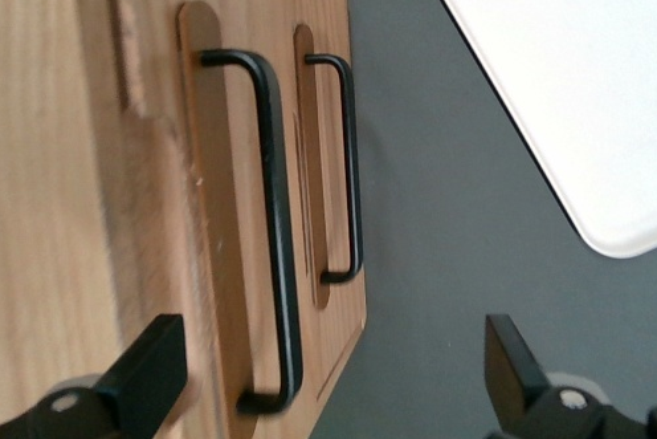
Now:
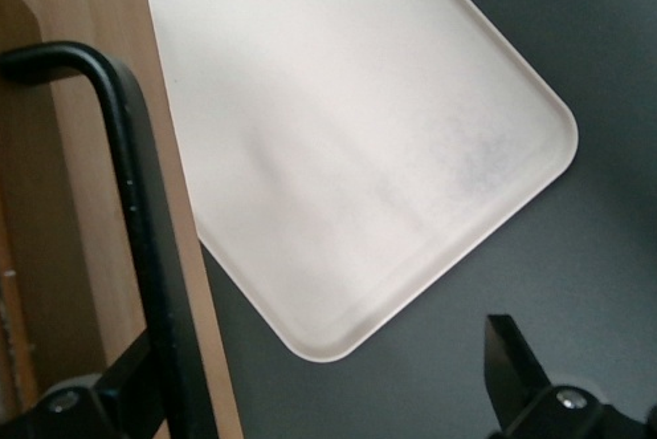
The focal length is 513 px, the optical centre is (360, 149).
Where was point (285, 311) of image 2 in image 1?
[580, 209]
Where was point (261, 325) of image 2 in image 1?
[555, 216]
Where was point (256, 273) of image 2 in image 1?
[561, 173]
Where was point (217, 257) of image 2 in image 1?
[529, 153]
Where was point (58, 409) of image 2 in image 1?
on the gripper
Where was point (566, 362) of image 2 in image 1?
out of view
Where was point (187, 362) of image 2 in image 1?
on the gripper
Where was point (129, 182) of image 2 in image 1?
moved
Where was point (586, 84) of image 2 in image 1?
out of view
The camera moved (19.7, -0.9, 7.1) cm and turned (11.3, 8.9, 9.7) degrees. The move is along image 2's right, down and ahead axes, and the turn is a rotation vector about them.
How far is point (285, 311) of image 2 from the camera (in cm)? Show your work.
Match in image 1: (580, 209)
Lens distortion: small
Without the rotation = (580, 209) rotated by (-11.3, -8.9, -9.7) degrees = (512, 277)
Disparity in x = 512 − 285 = 227 px
Pixels from centre = 512 − 360 = 152 px
Depth = (focal length × move right − pixels from centre × move ahead) / disparity = (513 × 19.7 − 152 × 7.1) / 227 = (10106.1 − 1079.2) / 227 = 9026.9 / 227 = 39.8 cm
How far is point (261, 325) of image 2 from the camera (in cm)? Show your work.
Match in image 1: (555, 216)
Lens distortion: small
Without the rotation = (555, 216) rotated by (-11.3, -8.9, -9.7) degrees = (491, 289)
Disparity in x = 491 − 261 = 230 px
Pixels from centre = 491 − 360 = 131 px
Depth = (focal length × move right − pixels from centre × move ahead) / disparity = (513 × 19.7 − 131 × 7.1) / 230 = (10106.1 − 930.1) / 230 = 9176 / 230 = 39.9 cm
